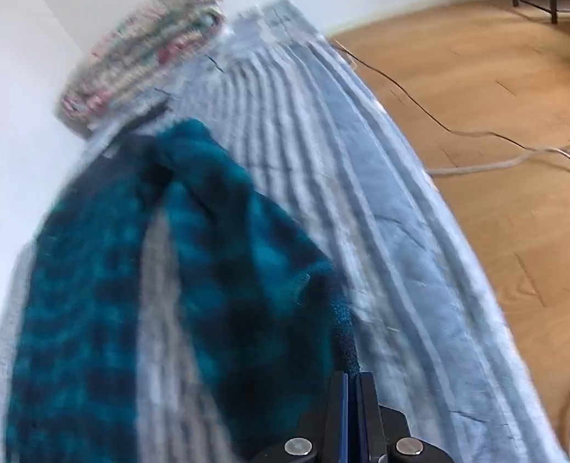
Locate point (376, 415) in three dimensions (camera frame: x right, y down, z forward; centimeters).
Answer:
(2.3, 4.8, 7.8)

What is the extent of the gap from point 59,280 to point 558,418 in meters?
0.850

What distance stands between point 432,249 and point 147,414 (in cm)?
27.9

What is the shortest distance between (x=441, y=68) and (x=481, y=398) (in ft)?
4.032

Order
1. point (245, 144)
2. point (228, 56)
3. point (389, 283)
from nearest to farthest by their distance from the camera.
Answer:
point (389, 283)
point (245, 144)
point (228, 56)

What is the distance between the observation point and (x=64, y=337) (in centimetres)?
38.7

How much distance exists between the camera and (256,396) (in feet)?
0.689

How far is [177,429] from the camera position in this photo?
234 mm

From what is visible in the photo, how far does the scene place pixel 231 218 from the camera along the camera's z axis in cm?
31.5

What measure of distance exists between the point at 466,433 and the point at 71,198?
2.713ft

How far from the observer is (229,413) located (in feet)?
0.708

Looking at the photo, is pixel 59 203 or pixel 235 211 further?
pixel 59 203

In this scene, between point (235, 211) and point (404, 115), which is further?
point (404, 115)

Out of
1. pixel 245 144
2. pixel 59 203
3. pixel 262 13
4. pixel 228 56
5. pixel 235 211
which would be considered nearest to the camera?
pixel 235 211

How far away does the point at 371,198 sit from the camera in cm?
29.4

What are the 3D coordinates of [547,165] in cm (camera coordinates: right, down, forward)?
(61.2, -19.0, 63.0)

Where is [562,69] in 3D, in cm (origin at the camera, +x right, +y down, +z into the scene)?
(96.5, -67.4, 84.5)

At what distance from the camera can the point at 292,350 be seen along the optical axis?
0.209 m

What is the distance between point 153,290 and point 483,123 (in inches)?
35.24

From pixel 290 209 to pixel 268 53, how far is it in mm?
548

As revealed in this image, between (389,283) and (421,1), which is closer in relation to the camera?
(389,283)

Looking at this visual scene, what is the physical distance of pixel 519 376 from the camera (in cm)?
15.9

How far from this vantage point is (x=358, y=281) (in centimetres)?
24.7
